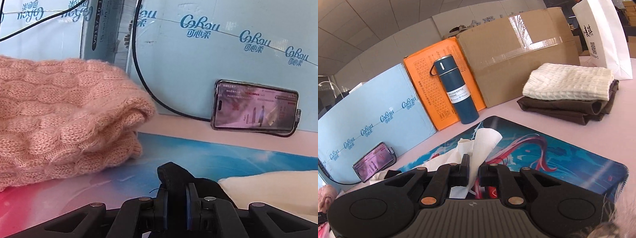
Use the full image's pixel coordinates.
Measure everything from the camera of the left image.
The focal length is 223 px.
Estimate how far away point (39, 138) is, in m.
0.137
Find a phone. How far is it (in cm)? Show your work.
Position in the image: (255, 109)
Edge pixels: (253, 131), (258, 84)
Apparent size = √((258 − 253)² + (131 − 84)²) = 47 px
Actual size ≈ 7.6 cm
Depth = focal length × actual size ÷ apparent size = 223 × 7.6 ÷ 47 = 36.1 cm
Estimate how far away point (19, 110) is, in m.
0.148
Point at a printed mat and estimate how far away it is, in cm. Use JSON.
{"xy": [237, 159], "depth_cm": 27.1}
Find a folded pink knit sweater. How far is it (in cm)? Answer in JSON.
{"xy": [29, 118], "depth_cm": 14.6}
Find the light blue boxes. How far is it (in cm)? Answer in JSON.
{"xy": [237, 19], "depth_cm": 27.4}
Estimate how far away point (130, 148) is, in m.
0.206
